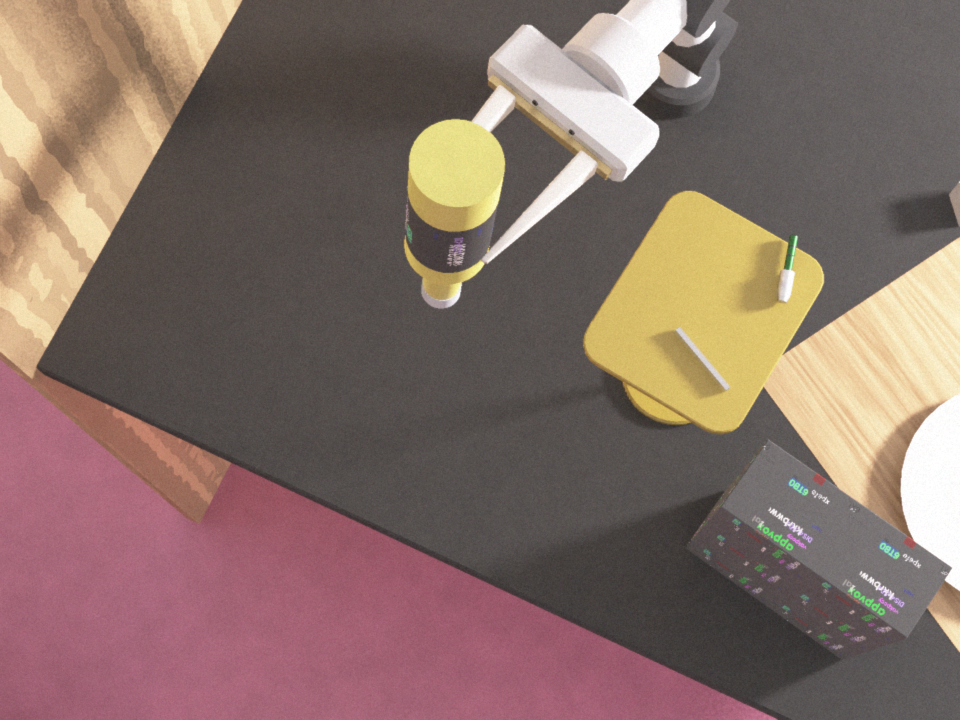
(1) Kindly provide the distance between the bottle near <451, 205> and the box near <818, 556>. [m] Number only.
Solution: 0.38
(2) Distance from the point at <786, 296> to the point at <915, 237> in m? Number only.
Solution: 0.28
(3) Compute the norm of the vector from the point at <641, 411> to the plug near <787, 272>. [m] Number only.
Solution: 0.23
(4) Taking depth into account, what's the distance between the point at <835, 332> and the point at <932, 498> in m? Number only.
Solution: 0.17
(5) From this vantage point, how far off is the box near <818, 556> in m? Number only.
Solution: 1.09
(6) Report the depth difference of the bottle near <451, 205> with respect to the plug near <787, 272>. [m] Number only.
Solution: -0.20
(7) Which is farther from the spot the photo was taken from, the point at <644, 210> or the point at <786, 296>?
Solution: point at <644, 210>
